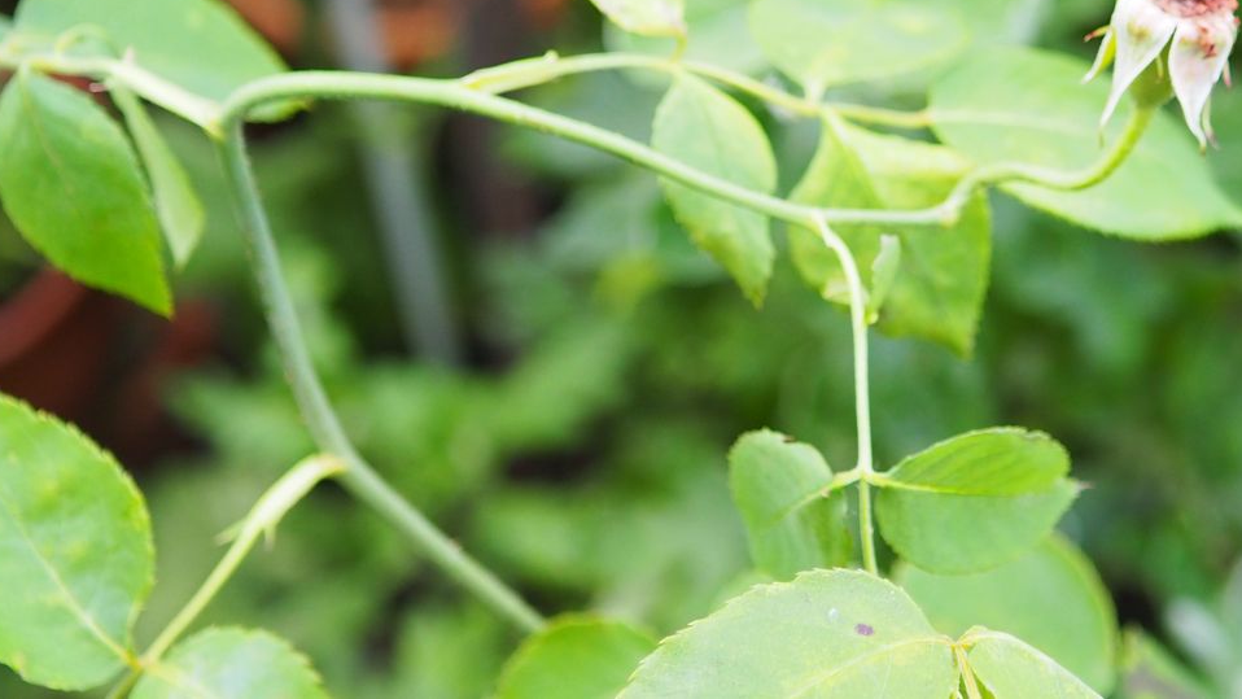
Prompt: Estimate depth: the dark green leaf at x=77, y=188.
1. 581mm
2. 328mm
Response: 2

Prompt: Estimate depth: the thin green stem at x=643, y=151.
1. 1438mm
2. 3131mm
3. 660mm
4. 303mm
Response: 4

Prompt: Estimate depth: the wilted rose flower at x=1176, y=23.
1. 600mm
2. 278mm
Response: 2

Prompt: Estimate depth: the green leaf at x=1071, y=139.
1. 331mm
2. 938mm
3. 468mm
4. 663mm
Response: 1

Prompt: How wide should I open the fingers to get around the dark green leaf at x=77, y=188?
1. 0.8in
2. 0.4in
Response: 1

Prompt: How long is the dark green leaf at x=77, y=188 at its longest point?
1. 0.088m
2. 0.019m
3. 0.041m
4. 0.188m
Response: 3

